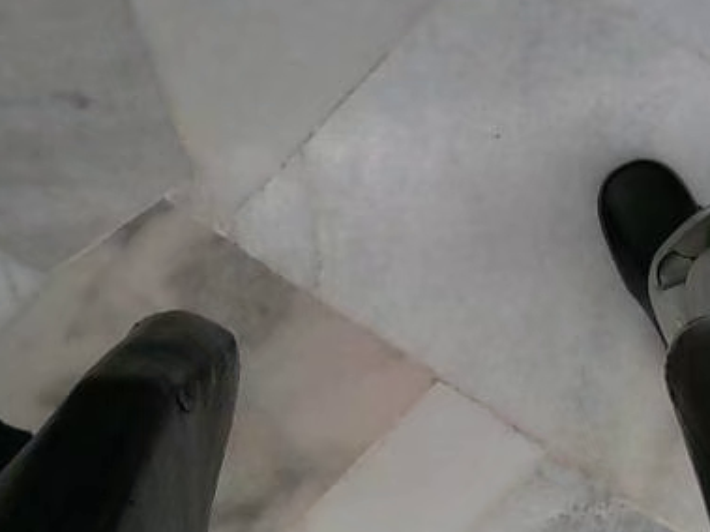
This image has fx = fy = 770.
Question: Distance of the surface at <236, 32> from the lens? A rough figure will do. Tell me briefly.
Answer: Seen from the camera, the surface at <236, 32> lies at a depth of 64 centimetres.

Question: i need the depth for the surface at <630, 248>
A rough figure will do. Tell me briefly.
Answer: The range from the camera to the surface at <630, 248> is 56 centimetres.

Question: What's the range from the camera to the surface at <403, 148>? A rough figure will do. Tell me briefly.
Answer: Looking through the camera, the surface at <403, 148> is about 62 centimetres away.

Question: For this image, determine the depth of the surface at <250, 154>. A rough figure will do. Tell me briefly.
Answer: From the lens, the surface at <250, 154> is about 66 centimetres away.

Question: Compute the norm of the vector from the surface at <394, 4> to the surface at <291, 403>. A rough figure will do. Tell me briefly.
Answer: Going straight from the surface at <394, 4> to the surface at <291, 403> covers 35 centimetres.

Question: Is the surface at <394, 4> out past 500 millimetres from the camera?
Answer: yes

